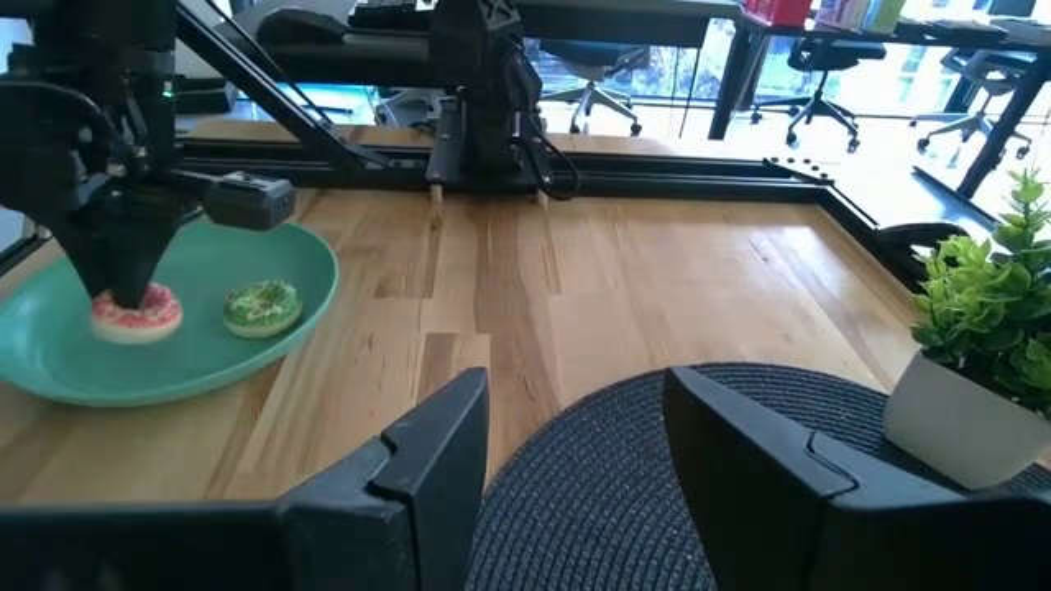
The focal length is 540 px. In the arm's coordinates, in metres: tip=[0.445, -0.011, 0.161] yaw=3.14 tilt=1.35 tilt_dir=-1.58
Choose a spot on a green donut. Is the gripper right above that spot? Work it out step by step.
Green donut: pixel (260, 304)
Spot straight below the gripper: below the picture
Error right in the picture ≈ -0.185 m
Error up in the picture ≈ 0.210 m
Picture right, in the arm's axes = (cos(yaw), sin(yaw)) = (cos(3.14), sin(3.14)) = (-1.000, 0.002)
Picture up, in the arm's axes = (-sin(yaw), cos(yaw)) = (-0.002, -1.000)
Move = error right * picture right + error up * picture up = -0.185 * (-1.000, 0.002) + 0.210 * (-0.002, -1.000) = (0.185, -0.210) m
Target = tip + move = (0.445, -0.011) + (0.185, -0.210) = (0.630, -0.221) m
Distance to move = sqrt(0.185^2 + (-0.210)^2) = 0.280 m
Lined up (within 0.02 m)? 0.280 >= 0.02, so no
